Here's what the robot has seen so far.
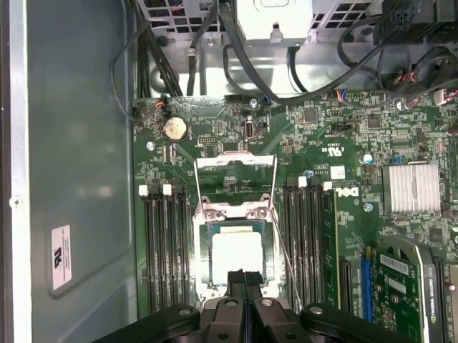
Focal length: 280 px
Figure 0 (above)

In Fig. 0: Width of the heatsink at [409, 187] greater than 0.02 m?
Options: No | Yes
Yes
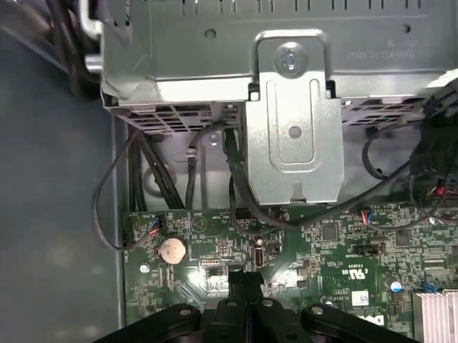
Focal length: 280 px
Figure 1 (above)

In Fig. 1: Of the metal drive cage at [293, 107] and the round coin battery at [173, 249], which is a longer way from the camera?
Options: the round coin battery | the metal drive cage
the round coin battery
